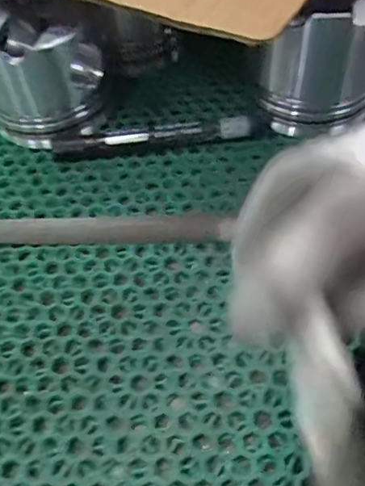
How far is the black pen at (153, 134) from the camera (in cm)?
34.8
